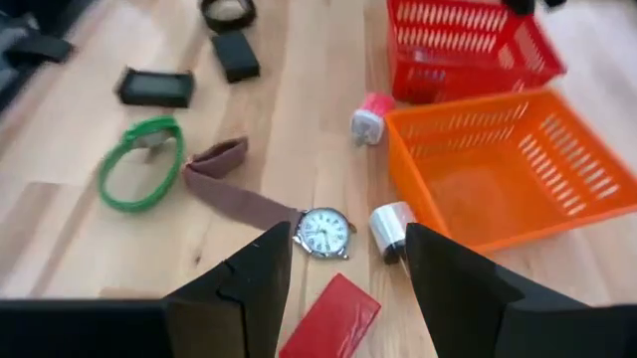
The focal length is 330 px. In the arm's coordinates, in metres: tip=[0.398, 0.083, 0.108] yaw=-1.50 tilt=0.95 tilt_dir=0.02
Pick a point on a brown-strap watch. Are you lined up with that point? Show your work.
Brown-strap watch: pixel (321, 231)
Where the gripper would land, going straight down: (324, 308)
Offset right in the image ≈ -0.001 m
Offset up in the image ≈ 0.056 m
Image right, in the arm's axes = (cos(yaw), sin(yaw)) = (cos(-1.50), sin(-1.50)) = (0.071, -0.997)
Image up, in the arm's axes = (-sin(yaw), cos(yaw)) = (0.997, 0.071)
Move = offset right × image right + offset up × image up = -0.001 × (0.071, -0.997) + 0.056 × (0.997, 0.071) = (0.056, 0.005) m
Goal = tip + move = (0.398, 0.083) + (0.056, 0.005) = (0.454, 0.088) m
Length of the move = √(0.056² + 0.005²) = 0.056 m
Lined up (within 0.02 m)? 0.056 ≥ 0.02, so no
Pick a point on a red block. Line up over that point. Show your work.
Red block: pixel (334, 313)
Where the gripper would land, going straight down: (324, 308)
Offset right in the image ≈ 0.007 m
Offset up in the image ≈ -0.003 m
Image right, in the arm's axes = (cos(yaw), sin(yaw)) = (cos(-1.50), sin(-1.50)) = (0.071, -0.997)
Image up, in the arm's axes = (-sin(yaw), cos(yaw)) = (0.997, 0.071)
Move = offset right × image right + offset up × image up = 0.007 × (0.071, -0.997) + (-0.003) × (0.997, 0.071) = (-0.002, -0.007) m
Goal = tip + move = (0.398, 0.083) + (-0.002, -0.007) = (0.396, 0.076) m
Length of the move = √((-0.002)² + (-0.007)²) = 0.007 m
Lined up already (within 0.02 m)? 0.007 < 0.02, so yes
